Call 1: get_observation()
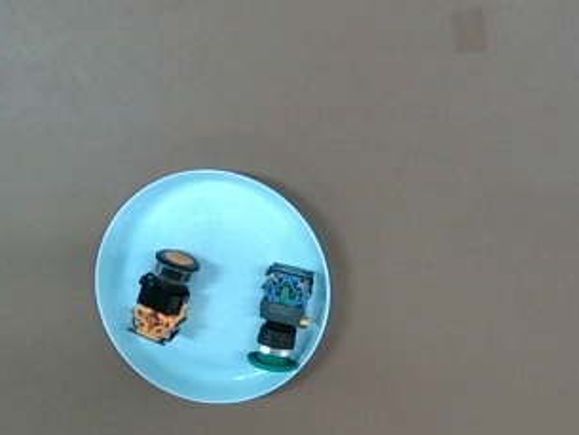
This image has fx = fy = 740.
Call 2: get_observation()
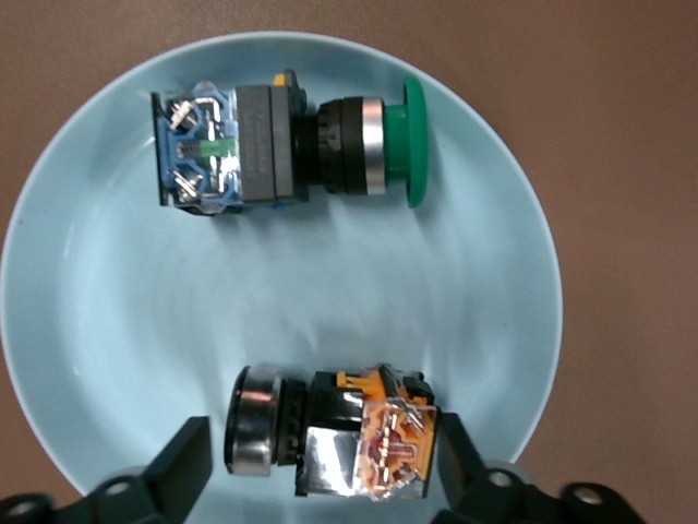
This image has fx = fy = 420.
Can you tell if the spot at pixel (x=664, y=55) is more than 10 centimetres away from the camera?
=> Yes.
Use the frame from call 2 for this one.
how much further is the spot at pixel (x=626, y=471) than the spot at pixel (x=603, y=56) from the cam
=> Looks like 2.2 centimetres.
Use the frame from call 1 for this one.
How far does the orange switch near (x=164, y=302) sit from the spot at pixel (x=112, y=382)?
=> Looks like 10.2 centimetres.
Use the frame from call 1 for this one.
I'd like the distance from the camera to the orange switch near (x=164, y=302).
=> Somewhere near 57.2 centimetres.
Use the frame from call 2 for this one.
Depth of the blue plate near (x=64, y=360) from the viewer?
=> Estimated at 15.4 centimetres.
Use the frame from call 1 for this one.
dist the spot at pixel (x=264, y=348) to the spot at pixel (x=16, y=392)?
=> 23.0 centimetres or so.
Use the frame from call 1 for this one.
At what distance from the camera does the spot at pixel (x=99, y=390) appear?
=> That's 62.8 centimetres.
